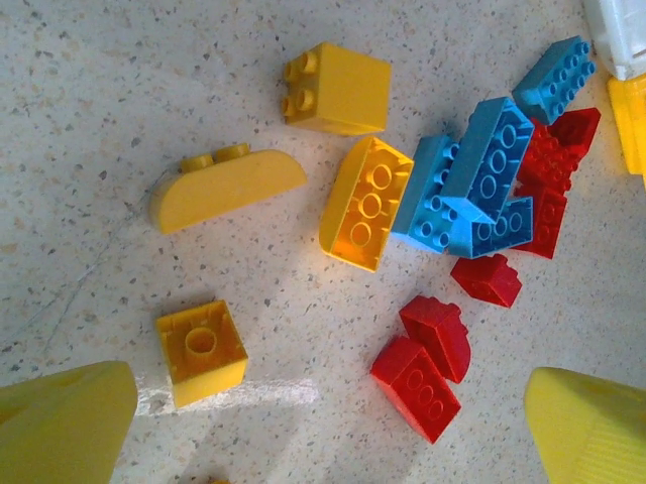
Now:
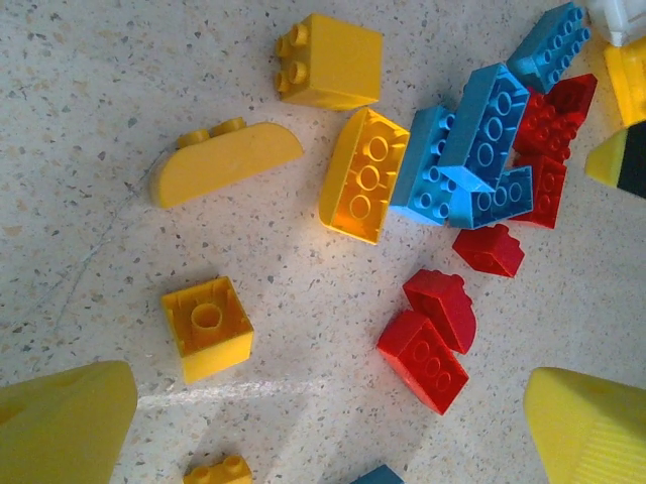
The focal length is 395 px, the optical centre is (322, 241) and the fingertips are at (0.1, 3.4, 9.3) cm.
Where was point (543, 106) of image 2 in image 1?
[547, 138]
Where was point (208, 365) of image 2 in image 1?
[199, 390]
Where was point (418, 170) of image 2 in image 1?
[420, 199]
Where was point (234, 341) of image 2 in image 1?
[228, 367]
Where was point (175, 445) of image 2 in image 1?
[161, 468]
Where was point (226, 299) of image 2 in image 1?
[221, 324]
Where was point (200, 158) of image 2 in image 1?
[202, 184]
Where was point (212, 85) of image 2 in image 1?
[218, 107]
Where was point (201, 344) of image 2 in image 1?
[193, 370]
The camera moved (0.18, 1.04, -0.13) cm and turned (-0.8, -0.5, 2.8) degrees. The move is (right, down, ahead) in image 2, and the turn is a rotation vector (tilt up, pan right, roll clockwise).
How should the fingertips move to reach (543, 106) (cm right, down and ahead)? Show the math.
In image 1: (547, 138)
Lens distortion: small, but the parallax is too slight for a reliable depth
Depth by eye ≈ 27.0 cm
Right of the camera ≈ 15.3 cm
Down from the camera ≈ -9.4 cm
Offset = (right, down, depth) − fingertips = (15.3, -9.4, 27.0) − (0.1, 3.4, 9.3) = (15.2, -12.8, 17.7) cm
Is that point where the fingertips would close? no
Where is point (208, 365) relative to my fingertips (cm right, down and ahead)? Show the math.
In image 1: (199, 390)
Lens distortion: small
With the camera's turn undone = (199, 390) rotated by (0.8, 0.5, -2.8) degrees = (211, 389)
Disparity in y = 389 − 365 = 24 px
Pixels from centre = 389 − 241 = 148 px
Depth = (focal length × move down − pixels from centre × move ahead) ÷ disparity = (395 × 1.04 − 148 × (-0.13)) ÷ 24 = (410.8 − (-19.24)) ÷ 24 = 430.04 ÷ 24 = 17.9 cm
Right of the camera = (x − centre x) × depth ÷ focal length = (208 − 322) × 17.9 ÷ 395 = -5.2 cm
Down from the camera = (y − centre y) × depth ÷ focal length = (365 − 241) × 17.9 ÷ 395 = 5.6 cm
Offset = (right, down, depth) − fingertips = (-5.2, 5.6, 17.9) − (0.1, 3.4, 9.3) = (-5.3, 2.2, 8.6) cm
Is that point where the fingertips would close? no
